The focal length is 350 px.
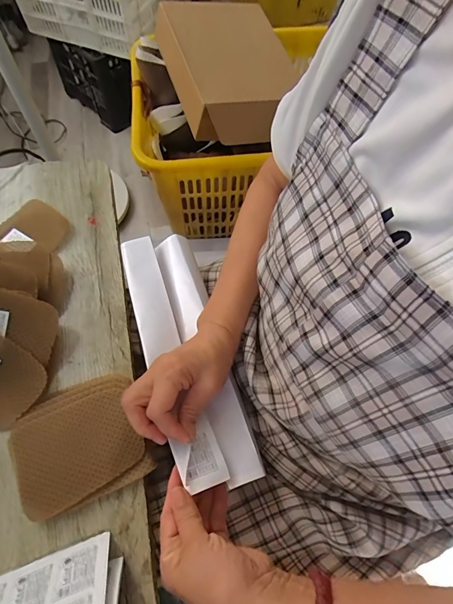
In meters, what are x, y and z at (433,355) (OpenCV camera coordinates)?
(0.107, 0.028, 0.183)

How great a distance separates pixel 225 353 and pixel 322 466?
143mm

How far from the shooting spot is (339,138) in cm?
24.2

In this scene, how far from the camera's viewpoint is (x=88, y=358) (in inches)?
16.55

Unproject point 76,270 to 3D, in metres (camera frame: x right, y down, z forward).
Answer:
(-0.204, -0.043, 0.479)

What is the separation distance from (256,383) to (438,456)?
18.0 centimetres

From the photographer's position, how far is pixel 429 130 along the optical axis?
185 mm

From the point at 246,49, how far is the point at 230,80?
0.296 feet

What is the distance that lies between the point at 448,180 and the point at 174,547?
327 mm

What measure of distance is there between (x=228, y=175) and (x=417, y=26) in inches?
27.05

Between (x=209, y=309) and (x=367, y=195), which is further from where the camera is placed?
(x=209, y=309)

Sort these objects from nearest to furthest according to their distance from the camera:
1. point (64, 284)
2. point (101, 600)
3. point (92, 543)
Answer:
point (101, 600) → point (92, 543) → point (64, 284)

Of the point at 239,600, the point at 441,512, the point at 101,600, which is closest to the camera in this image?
the point at 441,512

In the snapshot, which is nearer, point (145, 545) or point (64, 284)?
point (145, 545)

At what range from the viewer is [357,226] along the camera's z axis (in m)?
0.225

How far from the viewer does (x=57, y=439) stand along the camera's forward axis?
1.204 feet

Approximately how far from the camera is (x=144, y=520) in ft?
1.139

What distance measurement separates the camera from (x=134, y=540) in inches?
13.38

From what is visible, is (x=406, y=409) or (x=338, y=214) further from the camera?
(x=338, y=214)

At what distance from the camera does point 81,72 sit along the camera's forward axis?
54.25 inches

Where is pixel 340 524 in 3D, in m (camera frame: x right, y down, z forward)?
(0.115, 0.223, 0.353)

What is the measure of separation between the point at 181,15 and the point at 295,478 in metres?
1.010

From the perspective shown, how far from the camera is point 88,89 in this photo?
1408 millimetres
